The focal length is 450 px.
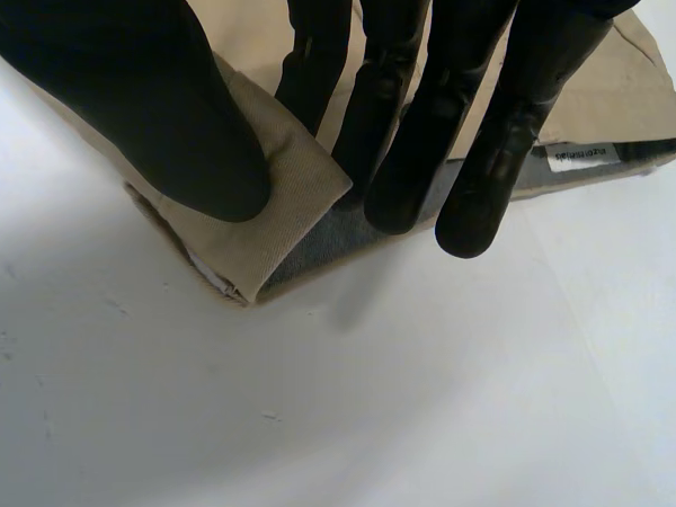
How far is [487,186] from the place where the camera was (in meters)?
0.115

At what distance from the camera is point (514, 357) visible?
0.694 feet

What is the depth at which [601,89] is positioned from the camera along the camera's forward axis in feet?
0.902

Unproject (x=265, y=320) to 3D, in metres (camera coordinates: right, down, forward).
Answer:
(-0.028, 0.025, 0.169)

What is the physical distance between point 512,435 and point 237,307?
0.135 metres

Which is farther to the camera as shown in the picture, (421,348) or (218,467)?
(421,348)

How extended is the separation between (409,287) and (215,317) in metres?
0.085

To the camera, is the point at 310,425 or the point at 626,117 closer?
the point at 310,425

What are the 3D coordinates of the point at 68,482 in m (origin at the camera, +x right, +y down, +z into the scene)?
(-0.082, 0.070, 0.134)

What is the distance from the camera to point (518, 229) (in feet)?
0.770

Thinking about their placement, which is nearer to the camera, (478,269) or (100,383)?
(100,383)

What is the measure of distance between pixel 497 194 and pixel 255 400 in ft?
0.356

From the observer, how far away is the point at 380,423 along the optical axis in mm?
177

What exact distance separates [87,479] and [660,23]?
1.744 ft

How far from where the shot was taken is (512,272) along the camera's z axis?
225 mm

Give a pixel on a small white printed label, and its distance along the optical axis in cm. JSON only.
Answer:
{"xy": [580, 157], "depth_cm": 27.1}

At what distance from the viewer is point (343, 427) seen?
17.0 cm

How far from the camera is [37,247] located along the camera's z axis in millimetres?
147
